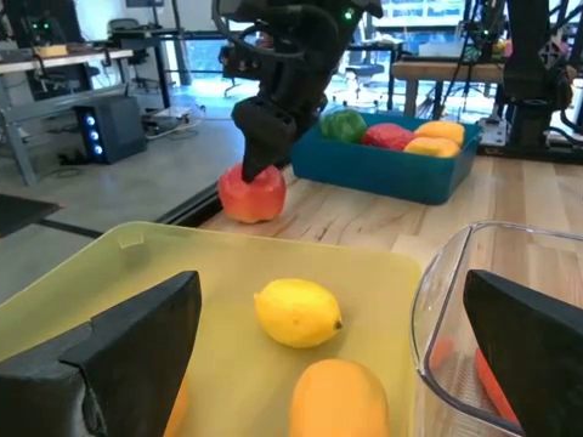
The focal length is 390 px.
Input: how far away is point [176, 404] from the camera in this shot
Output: It's roughly 21.9 cm from the lens.
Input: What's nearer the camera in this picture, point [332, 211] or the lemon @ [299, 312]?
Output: It's the lemon @ [299, 312].
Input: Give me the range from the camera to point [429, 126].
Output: About 58.5 cm.
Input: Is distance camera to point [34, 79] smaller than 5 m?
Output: yes
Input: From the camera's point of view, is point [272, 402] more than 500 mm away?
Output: no
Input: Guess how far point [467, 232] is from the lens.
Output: Point [467, 232] sits about 24.4 cm away.
